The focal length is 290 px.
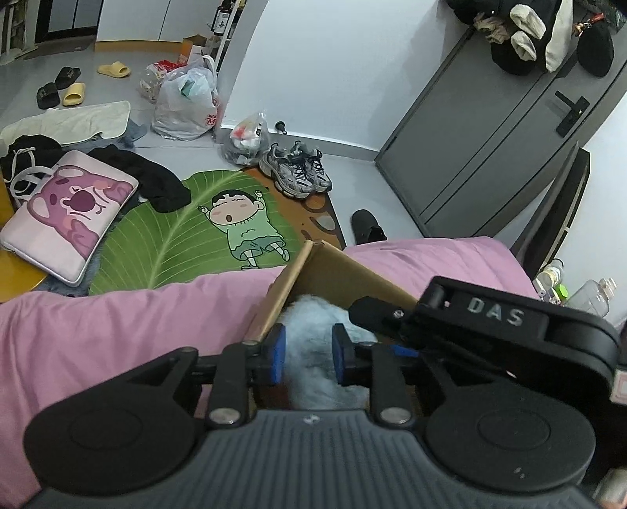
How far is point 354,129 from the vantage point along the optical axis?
4.262ft

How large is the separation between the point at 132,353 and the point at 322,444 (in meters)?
0.178

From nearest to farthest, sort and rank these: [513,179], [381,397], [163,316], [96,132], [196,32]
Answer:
[381,397] → [163,316] → [96,132] → [513,179] → [196,32]

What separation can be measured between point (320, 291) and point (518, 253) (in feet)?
2.128

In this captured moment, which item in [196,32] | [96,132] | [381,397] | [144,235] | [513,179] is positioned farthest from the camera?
[196,32]

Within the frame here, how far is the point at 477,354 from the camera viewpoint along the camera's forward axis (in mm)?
83

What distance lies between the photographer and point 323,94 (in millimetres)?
1068

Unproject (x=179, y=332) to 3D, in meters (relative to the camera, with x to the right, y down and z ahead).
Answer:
(-0.098, 0.053, 0.198)

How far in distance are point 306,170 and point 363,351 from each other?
39.44 inches

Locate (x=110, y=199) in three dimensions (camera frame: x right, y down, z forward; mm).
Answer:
(-525, -164, 622)

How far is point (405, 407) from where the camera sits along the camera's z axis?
63mm

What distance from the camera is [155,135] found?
3.066 ft

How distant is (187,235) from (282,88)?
67.8 centimetres

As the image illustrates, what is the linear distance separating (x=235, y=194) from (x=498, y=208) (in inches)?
39.88

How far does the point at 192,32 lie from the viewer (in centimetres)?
138.6

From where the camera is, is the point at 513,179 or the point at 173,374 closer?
the point at 173,374

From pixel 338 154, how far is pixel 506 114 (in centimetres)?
83.1

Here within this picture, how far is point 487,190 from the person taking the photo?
102.4cm

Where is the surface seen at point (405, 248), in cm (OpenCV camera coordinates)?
(13.7, -2.0, 40.7)

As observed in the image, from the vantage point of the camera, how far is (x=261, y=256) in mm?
830

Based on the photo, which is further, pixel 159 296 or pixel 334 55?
pixel 334 55

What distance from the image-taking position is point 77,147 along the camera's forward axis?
714mm

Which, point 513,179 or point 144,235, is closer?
point 144,235
